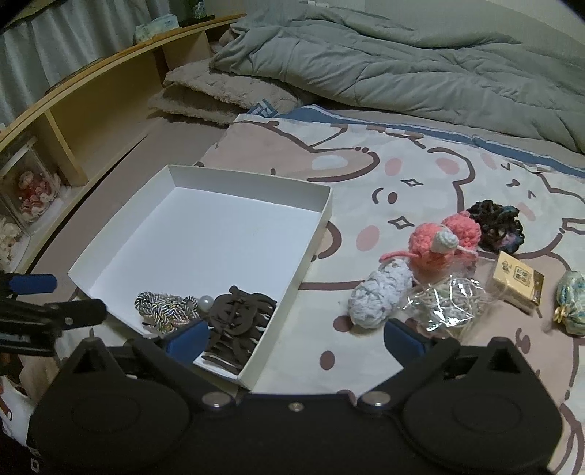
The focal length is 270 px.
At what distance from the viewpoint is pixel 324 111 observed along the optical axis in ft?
1.906

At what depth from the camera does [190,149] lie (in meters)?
0.614

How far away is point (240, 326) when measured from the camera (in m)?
0.241

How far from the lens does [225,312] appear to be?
251 millimetres

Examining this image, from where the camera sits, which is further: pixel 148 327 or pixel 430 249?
pixel 148 327

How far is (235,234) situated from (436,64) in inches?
29.78

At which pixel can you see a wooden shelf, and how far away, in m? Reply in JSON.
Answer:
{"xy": [91, 95], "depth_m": 0.625}

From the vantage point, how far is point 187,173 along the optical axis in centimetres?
44.2

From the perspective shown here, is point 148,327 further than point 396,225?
No

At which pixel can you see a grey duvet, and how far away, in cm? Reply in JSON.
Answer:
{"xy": [402, 62], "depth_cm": 57.4}

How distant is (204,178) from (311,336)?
320 millimetres

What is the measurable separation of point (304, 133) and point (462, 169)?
0.324 metres

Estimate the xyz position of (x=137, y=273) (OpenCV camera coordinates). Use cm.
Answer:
(-23.7, 2.8, 35.1)

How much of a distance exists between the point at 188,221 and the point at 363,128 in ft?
1.258

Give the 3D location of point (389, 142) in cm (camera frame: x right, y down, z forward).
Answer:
(17.4, -21.2, 46.9)

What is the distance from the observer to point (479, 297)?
22.7 centimetres

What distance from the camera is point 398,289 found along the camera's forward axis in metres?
0.252

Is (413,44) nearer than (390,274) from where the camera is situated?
No

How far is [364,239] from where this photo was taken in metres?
0.349

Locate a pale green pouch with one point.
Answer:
[570, 303]
